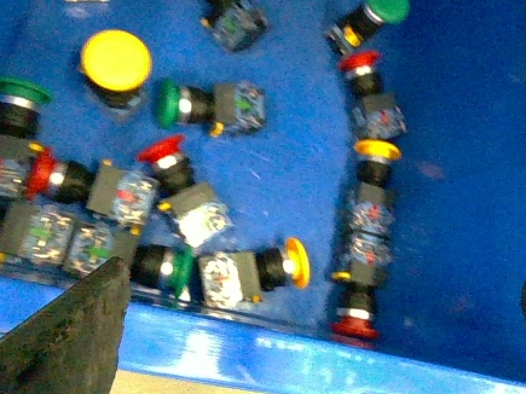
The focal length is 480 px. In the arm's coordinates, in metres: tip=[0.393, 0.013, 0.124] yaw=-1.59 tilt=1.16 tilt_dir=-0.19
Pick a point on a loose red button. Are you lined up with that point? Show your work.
Loose red button: at (162, 152)
Going straight down, the gripper lands at: (214, 359)
Error right in the image: about -0.019 m
Error up in the image: about 0.145 m
Image right, in the arm's axes = (cos(yaw), sin(yaw)) = (cos(-1.59), sin(-1.59)) = (-0.019, -1.000)
Image up, in the arm's axes = (-sin(yaw), cos(yaw)) = (1.000, -0.019)
Move = error right * image right + error up * image up = -0.019 * (-0.019, -1.000) + 0.145 * (1.000, -0.019) = (0.145, 0.016) m
Target = tip + move = (0.393, 0.013) + (0.145, 0.016) = (0.538, 0.029) m
Length of the move = sqrt(0.145^2 + 0.016^2) = 0.146 m
Lined up (within 0.02 m)? 0.146 >= 0.02, so no
